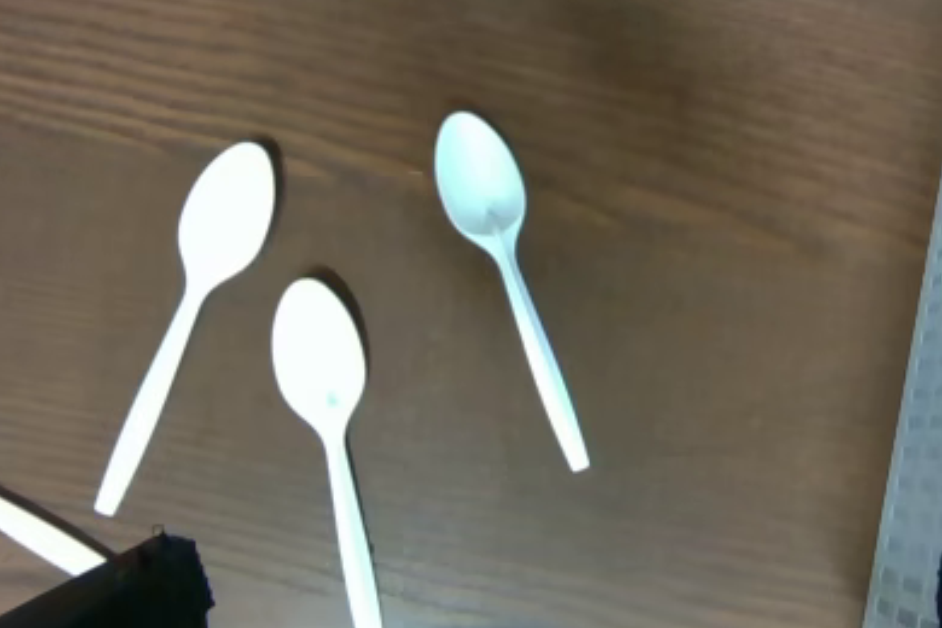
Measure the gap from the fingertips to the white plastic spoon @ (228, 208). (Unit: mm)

300 millimetres.

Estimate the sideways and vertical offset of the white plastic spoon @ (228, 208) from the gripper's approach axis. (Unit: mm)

Left: 149 millimetres / down: 42 millimetres.

